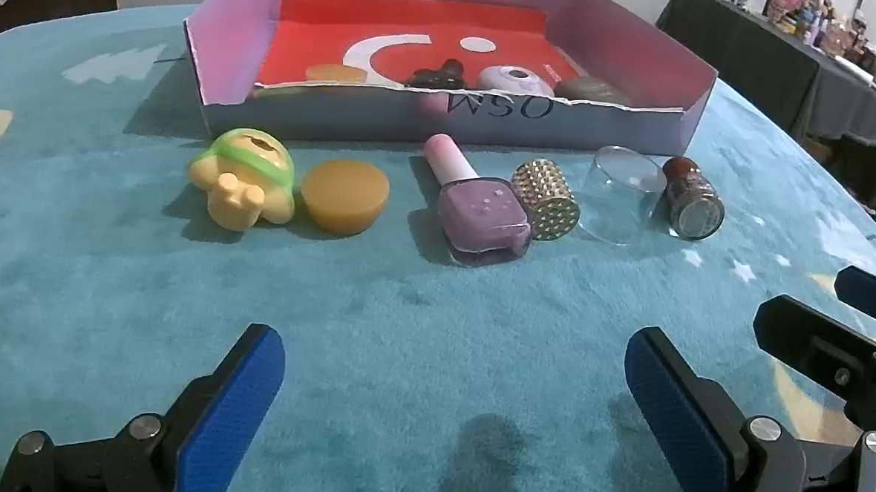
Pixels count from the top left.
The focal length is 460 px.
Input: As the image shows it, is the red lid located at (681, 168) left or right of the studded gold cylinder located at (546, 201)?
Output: right
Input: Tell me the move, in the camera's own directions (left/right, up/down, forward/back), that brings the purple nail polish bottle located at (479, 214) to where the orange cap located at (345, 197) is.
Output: left: 54 mm; up: 7 mm; back: 2 mm
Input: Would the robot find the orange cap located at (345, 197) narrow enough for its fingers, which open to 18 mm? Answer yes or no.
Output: no
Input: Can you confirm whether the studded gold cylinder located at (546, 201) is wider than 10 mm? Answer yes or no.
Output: yes
